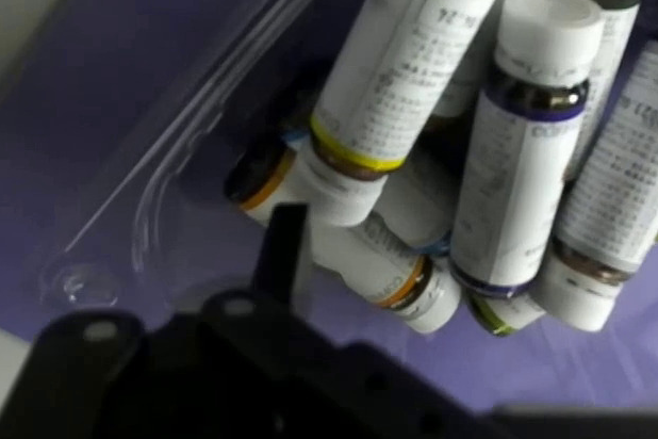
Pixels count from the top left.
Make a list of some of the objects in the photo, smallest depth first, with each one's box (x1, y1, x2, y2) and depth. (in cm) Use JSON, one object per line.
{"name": "small brown glass bottle", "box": [224, 137, 462, 334], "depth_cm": 22.3}
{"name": "small brown glass bottle", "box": [467, 292, 544, 338], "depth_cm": 23.6}

